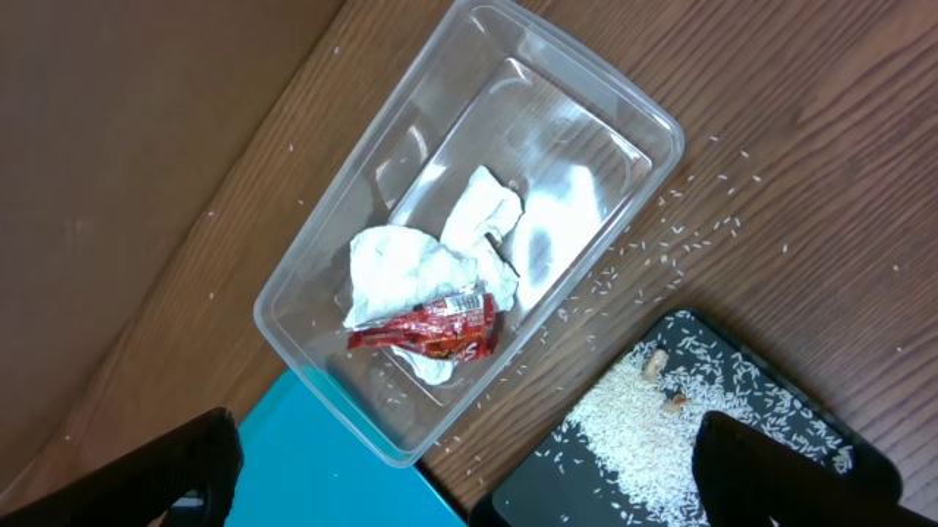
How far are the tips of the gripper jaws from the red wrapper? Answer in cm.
Around 32.1 cm
